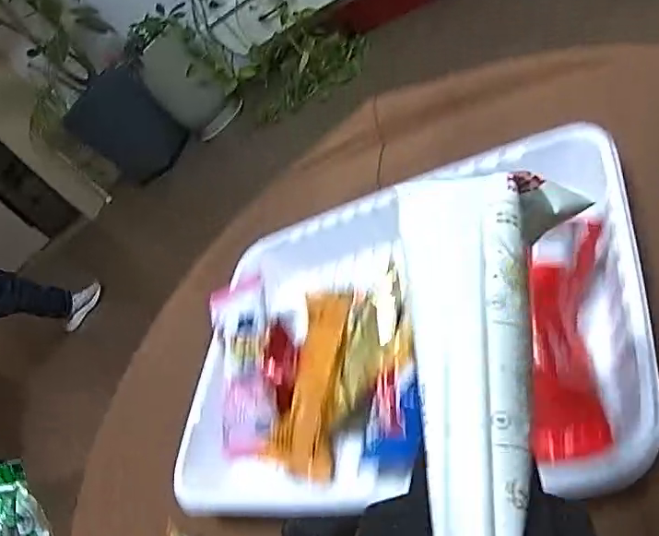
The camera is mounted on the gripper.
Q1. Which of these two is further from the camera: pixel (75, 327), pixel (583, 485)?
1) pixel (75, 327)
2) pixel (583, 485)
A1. 1

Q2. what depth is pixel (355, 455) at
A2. 1 ft

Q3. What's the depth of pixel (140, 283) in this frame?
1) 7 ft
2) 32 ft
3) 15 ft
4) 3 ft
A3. 1

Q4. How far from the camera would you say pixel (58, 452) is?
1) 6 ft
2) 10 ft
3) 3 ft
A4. 1

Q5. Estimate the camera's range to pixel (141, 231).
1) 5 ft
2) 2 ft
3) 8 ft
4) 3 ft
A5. 3

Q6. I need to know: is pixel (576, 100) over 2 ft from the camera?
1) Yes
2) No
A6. 2

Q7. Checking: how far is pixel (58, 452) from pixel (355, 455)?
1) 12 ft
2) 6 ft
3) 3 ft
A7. 2

